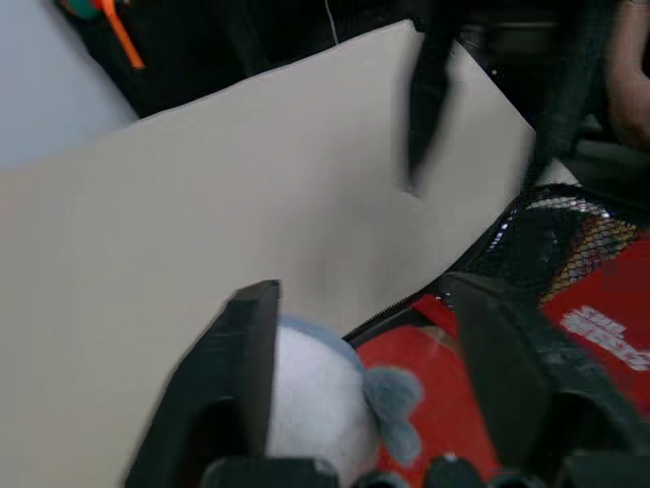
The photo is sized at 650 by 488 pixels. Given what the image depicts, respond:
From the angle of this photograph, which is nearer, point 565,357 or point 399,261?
point 565,357

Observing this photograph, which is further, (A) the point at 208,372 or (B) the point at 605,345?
(B) the point at 605,345

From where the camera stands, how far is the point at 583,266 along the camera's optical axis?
0.632 feet

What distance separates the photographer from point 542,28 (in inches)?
5.27

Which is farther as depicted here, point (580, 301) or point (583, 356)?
point (580, 301)

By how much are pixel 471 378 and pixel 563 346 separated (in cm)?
2.9

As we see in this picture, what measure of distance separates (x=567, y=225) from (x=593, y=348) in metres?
0.071

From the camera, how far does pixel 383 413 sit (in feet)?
0.419

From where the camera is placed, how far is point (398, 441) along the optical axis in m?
0.130

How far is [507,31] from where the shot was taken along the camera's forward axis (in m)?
0.144

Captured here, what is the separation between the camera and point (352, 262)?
0.269 metres

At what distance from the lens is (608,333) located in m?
0.170

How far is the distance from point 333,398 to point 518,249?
0.138 metres

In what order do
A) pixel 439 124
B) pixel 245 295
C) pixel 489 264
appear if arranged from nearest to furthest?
pixel 245 295 < pixel 439 124 < pixel 489 264

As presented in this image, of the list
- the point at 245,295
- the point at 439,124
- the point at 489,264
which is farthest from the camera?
the point at 489,264

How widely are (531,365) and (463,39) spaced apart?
0.460 ft

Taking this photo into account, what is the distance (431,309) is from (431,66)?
11.3 cm

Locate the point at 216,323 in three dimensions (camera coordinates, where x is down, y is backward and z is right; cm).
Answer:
(1.4, -7.5, -2.0)

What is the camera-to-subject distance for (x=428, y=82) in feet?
0.517

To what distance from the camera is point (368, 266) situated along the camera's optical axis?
0.863ft

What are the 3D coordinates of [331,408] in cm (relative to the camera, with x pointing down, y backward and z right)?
(5.1, -12.7, 0.2)

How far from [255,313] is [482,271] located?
0.538 ft

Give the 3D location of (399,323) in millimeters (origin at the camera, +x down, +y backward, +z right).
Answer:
(40, -210, 39)
